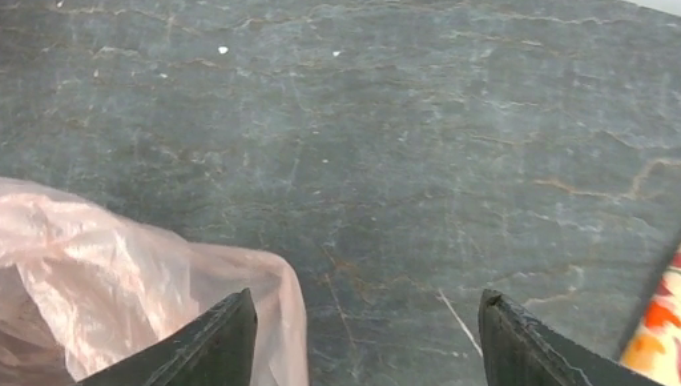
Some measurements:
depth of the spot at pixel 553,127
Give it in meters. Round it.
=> Maybe 0.47 m.
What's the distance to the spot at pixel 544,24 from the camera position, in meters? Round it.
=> 0.49 m or so.
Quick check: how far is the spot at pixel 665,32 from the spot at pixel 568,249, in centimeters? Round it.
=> Roughly 21 cm.
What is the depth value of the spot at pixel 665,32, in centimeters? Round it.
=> The spot at pixel 665,32 sits about 48 cm away.
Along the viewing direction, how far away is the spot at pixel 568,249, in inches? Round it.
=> Looks like 17 in.
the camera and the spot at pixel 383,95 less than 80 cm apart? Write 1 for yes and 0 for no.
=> 1
